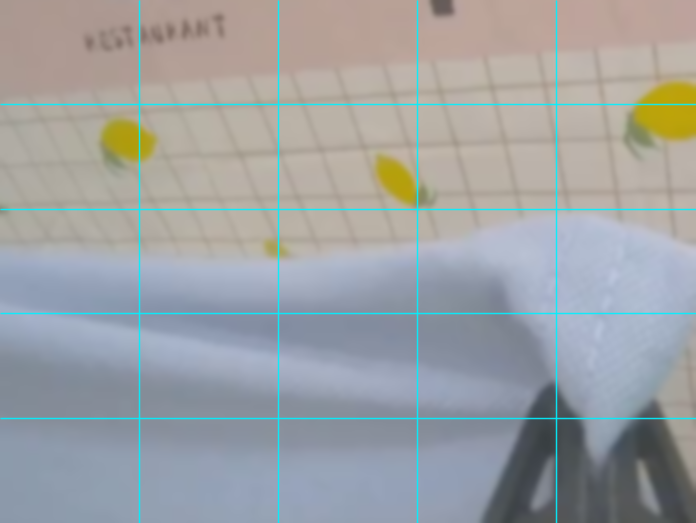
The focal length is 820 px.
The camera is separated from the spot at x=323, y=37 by 790 millimeters.
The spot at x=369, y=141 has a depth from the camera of 829 millimeters.
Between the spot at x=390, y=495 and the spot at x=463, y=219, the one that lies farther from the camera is the spot at x=463, y=219.
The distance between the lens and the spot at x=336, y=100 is 820 millimeters.
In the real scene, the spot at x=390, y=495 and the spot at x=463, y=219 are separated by 696 millimeters, point to point.
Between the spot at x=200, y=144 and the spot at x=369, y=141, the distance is 202 millimeters.
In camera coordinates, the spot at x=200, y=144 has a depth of 938 millimeters.
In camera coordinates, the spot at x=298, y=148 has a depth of 876 millimeters.
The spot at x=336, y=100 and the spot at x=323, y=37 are 59 millimeters apart.
